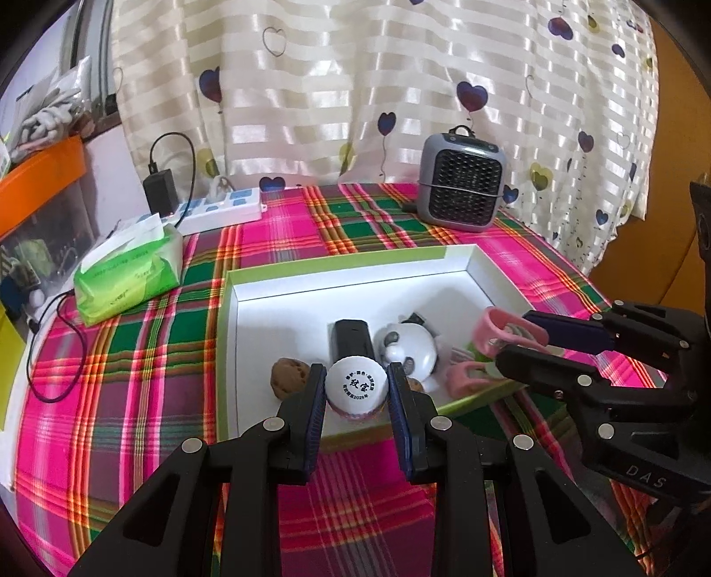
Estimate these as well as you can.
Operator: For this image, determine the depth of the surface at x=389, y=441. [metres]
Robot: 0.152 metres
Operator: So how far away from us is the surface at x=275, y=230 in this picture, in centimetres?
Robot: 33.5 centimetres
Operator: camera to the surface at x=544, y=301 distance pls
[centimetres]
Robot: 25.8 centimetres
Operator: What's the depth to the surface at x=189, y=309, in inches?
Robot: 8.7 inches
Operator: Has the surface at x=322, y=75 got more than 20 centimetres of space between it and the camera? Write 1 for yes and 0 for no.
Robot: 1
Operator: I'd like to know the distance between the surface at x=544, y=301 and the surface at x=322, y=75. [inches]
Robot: 17.6 inches
